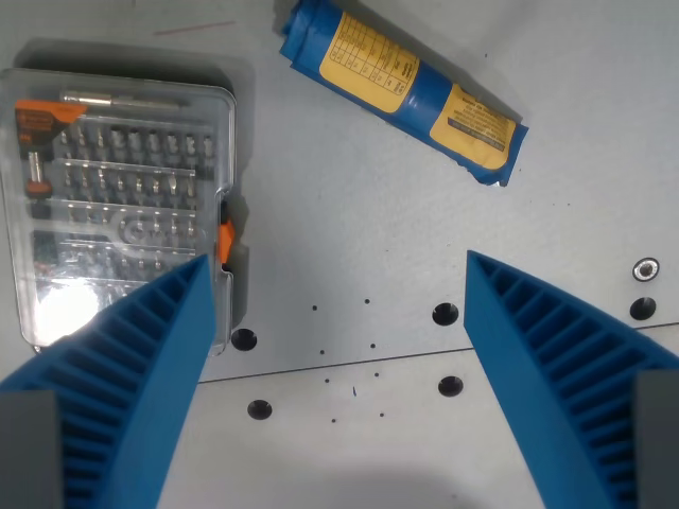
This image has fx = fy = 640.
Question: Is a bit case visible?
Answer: Yes

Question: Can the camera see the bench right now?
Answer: Yes

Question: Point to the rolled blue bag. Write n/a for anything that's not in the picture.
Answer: <401, 89>

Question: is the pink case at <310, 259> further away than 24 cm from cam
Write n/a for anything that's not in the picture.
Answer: n/a

